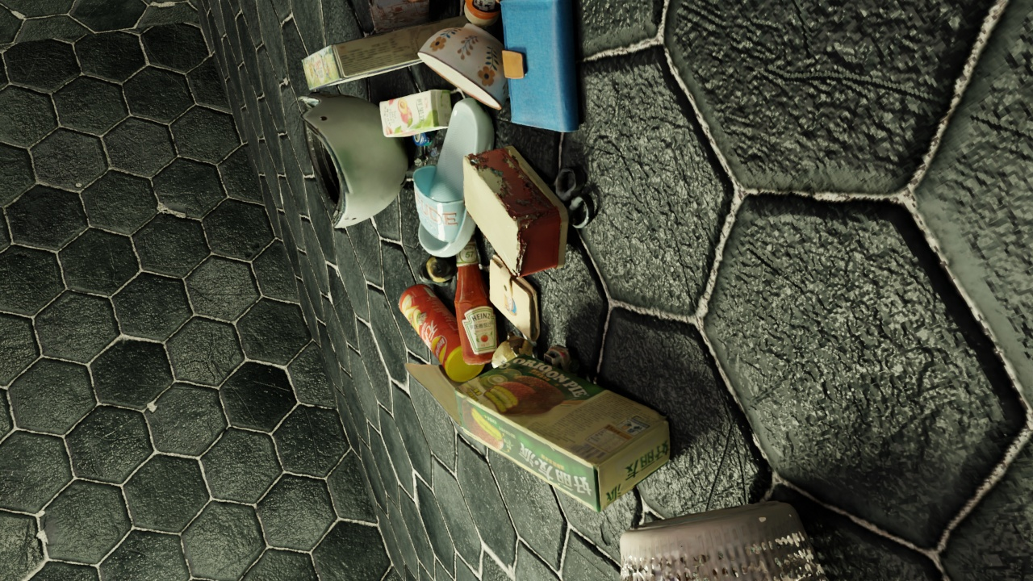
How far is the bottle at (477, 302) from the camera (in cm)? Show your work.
Endpoints: (466, 245), (485, 364)
True size ≈ 18.0 cm
Apparent size = √((485 − 466)² + (364 − 245)²) = 121 px
Focal length ≈ 740 px
Depth = focal length × true size / apparent size = 740 × 18.0 / 121 = 110.1 cm
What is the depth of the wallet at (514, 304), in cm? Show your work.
Endpoints: (494, 254), (534, 343)
True size ≈ 13.3 cm
Apparent size = √((534 − 494)² + (343 − 254)²) = 98 px
Depth = focal length × true size / apparent size = 740 × 13.3 / 98 = 100.4 cm
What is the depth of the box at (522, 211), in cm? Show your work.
Endpoints: (478, 153), (557, 267)
True size ≈ 16.3 cm
Apparent size = √((557 − 478)² + (267 − 153)²) = 139 px
Depth = focal length × true size / apparent size = 740 × 16.3 / 139 = 86.8 cm
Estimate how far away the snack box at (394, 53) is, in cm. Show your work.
Endpoints: (301, 63), (464, 24)
True size ≈ 21.8 cm
Apparent size = √((464 − 301)² + (63 − 24)²) = 168 px
Depth = focal length × true size / apparent size = 740 × 21.8 / 168 = 96.0 cm
